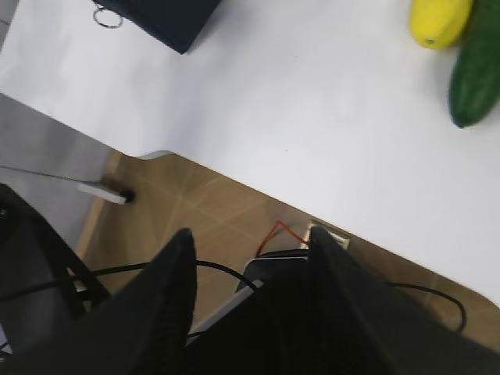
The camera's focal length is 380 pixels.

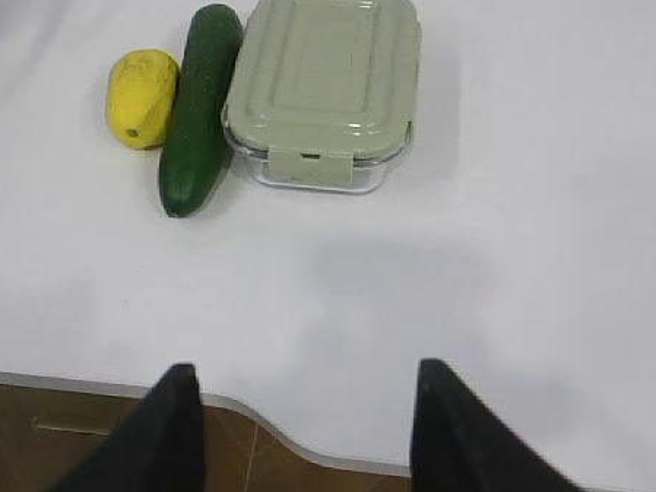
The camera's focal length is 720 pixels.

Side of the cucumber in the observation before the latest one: right.
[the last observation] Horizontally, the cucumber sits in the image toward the left.
